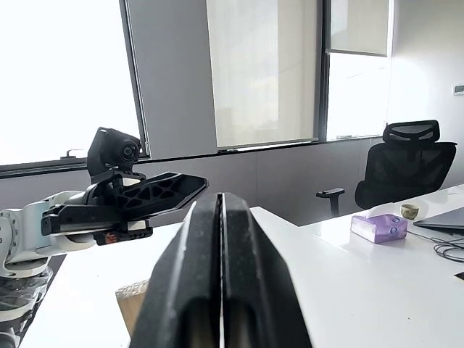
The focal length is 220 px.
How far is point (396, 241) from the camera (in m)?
0.666
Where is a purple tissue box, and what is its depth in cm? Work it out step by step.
Pixel: (386, 228)
Endpoints: (378, 216), (380, 242)
Apparent size = √((380 - 378)² + (242 - 216)²) = 26 px
Physical size ≈ 8.0 cm
Distance from the camera = focal length · physical size / apparent size = 220 · 8.0 / 26 = 67.7 cm
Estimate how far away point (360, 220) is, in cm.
70.5
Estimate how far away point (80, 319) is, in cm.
45.3
